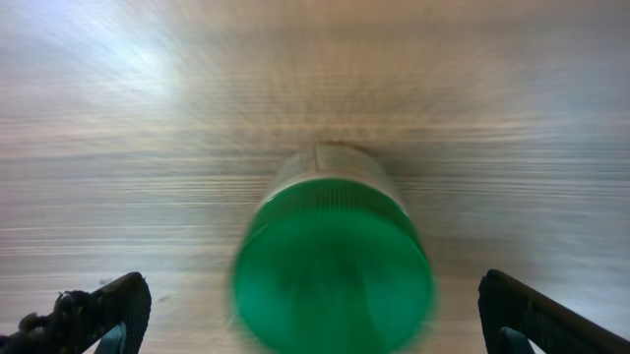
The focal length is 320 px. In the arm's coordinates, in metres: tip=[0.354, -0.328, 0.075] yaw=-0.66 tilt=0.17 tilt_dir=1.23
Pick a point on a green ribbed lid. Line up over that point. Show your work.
Green ribbed lid: pixel (333, 289)
Where the gripper would land: (313, 290)
Error right in the picture ≈ 0.006 m
Error up in the picture ≈ 0.004 m
Picture right, in the arm's axes = (cos(yaw), sin(yaw)) = (cos(-0.66), sin(-0.66)) = (0.790, -0.613)
Picture up, in the arm's axes = (-sin(yaw), cos(yaw)) = (0.613, 0.790)
Move = error right × picture right + error up × picture up = 0.006 × (0.790, -0.613) + 0.004 × (0.613, 0.790) = (0.007, -0.001) m
Target = tip + move = (0.354, -0.328) + (0.007, -0.001) = (0.361, -0.329) m
Distance to move = √(0.007² + (-0.001)²) = 0.007 m
Lined up to begin with (within 0.02 m)? 0.007 < 0.02, so yes
